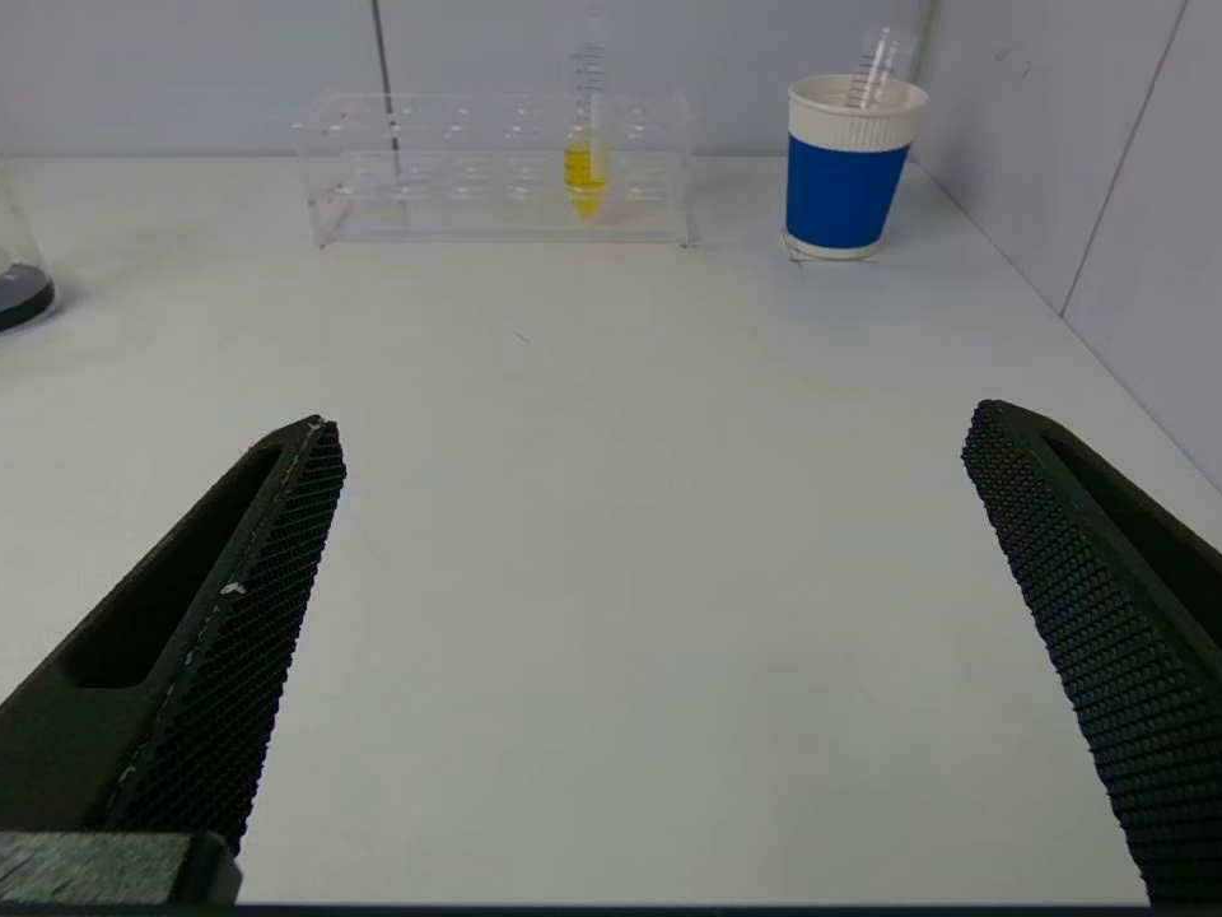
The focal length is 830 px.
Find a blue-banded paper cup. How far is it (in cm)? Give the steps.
Pixel: (847, 142)
Endpoints: (850, 258), (858, 110)
Apparent size = √((858 − 850)² + (258 − 110)²) = 148 px
Real size ≈ 8.7 cm
Distance = focal length × real size / apparent size = 830 × 8.7 / 148 = 48.8 cm
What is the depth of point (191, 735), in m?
0.08
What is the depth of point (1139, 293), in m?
0.38
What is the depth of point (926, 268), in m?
0.50
